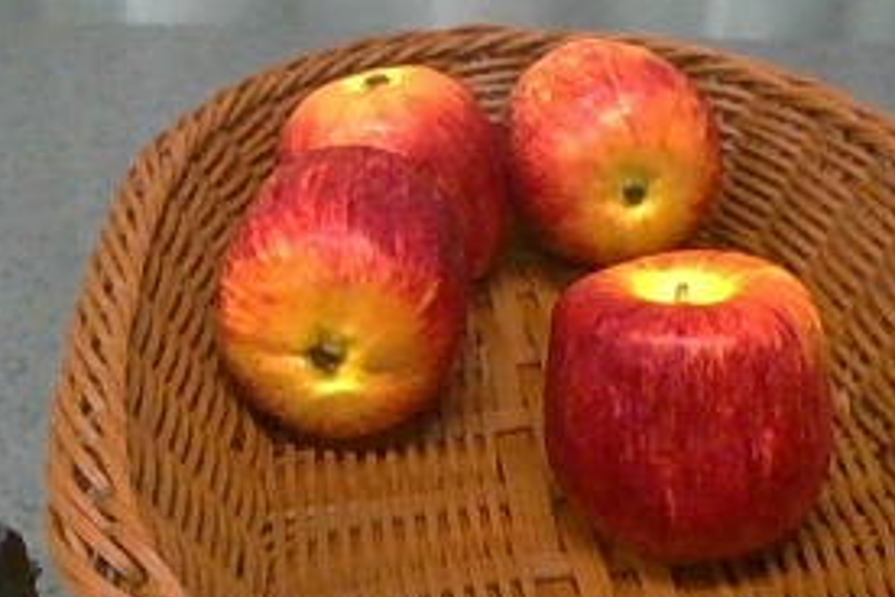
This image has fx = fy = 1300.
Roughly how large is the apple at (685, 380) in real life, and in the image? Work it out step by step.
True size ≈ 7.1 cm
Edges: (676, 251), (699, 558)
Apparent size = √((699 − 676)² + (558 − 251)²) = 308 px
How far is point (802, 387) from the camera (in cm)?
27.4
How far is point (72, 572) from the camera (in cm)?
22.1
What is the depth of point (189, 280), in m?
0.344
